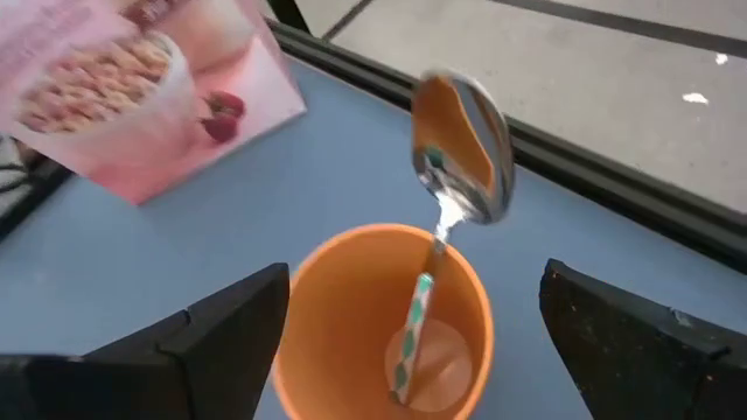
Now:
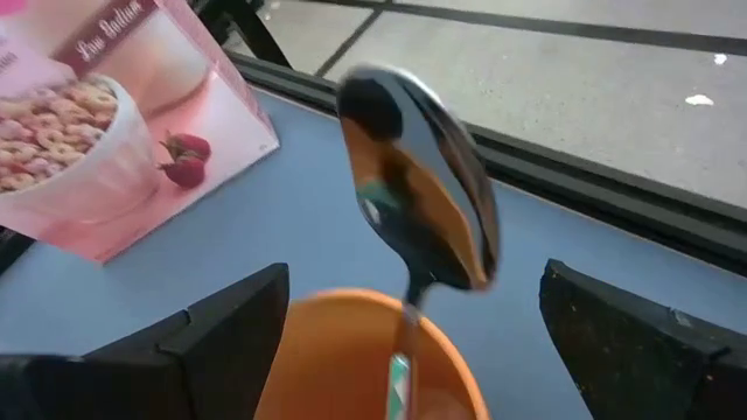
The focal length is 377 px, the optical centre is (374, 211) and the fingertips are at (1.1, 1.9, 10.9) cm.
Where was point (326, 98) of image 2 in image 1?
[347, 68]
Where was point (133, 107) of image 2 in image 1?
[184, 65]
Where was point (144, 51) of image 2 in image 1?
[200, 15]
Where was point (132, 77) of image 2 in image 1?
[187, 38]
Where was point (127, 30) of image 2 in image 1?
out of view
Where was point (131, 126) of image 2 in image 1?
[179, 82]
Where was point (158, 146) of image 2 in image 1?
[200, 101]
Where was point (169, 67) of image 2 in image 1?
[219, 31]
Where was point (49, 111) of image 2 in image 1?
[112, 62]
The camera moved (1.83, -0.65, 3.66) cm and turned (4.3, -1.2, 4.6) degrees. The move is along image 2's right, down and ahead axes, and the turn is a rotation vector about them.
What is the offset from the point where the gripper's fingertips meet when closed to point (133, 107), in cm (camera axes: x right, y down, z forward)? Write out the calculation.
In image 1: (184, 65)
Lens distortion: small
Corrected for the turn = (184, 65) rotated by (-4.3, 1.2, -4.6) degrees = (189, 113)
Shift in x = 189 - 133 = 56 px
Pixels from centre = 189 - 374 = -185 px
Depth = (focal length × move right - pixels from centre × move ahead) / shift = (377 × 1.83 - (-185) × 3.66) / 56 = (689.91 - (-677.1)) / 56 = 1367.01 / 56 = 24.4 cm
Right of the camera ≈ -15.8 cm
Down from the camera ≈ -6.8 cm
Offset = (right, down, depth) - fingertips = (-15.8, -6.8, 24.4) - (1.1, 1.9, 10.9) = (-16.9, -8.7, 13.5) cm
Between the fingers? no
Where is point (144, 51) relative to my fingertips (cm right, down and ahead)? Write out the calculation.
In image 1: (200, 15)
Lens distortion: small
Corrected for the turn = (200, 15) rotated by (-4.3, 1.2, -4.6) degrees = (202, 65)
Shift in x = 202 - 144 = 58 px
Pixels from centre = 202 - 374 = -172 px
Depth = (focal length × move right - pixels from centre × move ahead) / shift = (377 × 1.83 - (-172) × 3.66) / 58 = (689.91 - (-629.52)) / 58 = 1319.43 / 58 = 22.7 cm
Right of the camera ≈ -14.0 cm
Down from the camera ≈ -9.8 cm
Offset = (right, down, depth) - fingertips = (-14.0, -9.8, 22.7) - (1.1, 1.9, 10.9) = (-15.1, -11.7, 11.8) cm
Between the fingers? no
